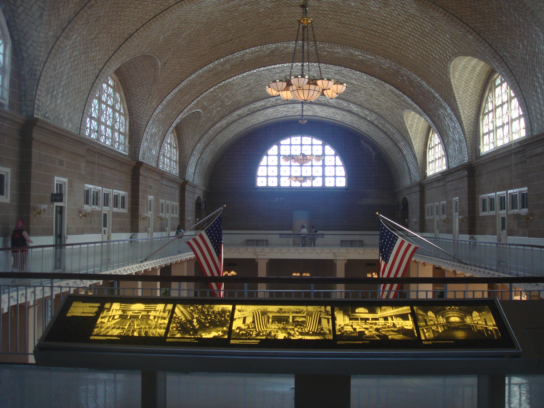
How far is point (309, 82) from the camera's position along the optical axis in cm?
1505

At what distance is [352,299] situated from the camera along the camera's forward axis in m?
4.09

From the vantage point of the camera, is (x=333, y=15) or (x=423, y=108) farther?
(x=423, y=108)

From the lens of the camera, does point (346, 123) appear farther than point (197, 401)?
Yes

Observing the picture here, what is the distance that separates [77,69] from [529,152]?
15.1 m

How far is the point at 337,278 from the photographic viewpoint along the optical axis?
4.34 meters

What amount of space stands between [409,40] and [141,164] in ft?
42.5

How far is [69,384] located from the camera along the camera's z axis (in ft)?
15.6

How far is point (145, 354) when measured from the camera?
3658 millimetres

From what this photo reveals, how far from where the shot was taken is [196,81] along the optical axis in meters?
22.8

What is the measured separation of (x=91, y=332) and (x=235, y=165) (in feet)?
107

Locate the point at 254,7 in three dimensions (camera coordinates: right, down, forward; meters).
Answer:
(-0.66, -7.60, 18.12)

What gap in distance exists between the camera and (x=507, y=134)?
18.2 m

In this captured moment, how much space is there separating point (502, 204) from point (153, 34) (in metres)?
14.9

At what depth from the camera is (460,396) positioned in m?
4.50

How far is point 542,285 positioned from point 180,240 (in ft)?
51.8

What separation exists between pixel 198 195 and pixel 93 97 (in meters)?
17.9

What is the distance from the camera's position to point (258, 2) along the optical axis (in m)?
17.8

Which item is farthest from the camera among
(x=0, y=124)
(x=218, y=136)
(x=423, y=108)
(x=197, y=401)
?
(x=218, y=136)

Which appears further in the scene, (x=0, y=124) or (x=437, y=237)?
(x=437, y=237)

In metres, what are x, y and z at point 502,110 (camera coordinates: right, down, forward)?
(9.17, -3.71, 18.61)

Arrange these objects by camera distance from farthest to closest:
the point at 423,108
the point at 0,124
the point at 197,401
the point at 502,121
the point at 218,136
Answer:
the point at 218,136 → the point at 423,108 → the point at 502,121 → the point at 0,124 → the point at 197,401

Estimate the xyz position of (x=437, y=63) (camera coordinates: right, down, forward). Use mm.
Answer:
(6827, -5791, 19281)
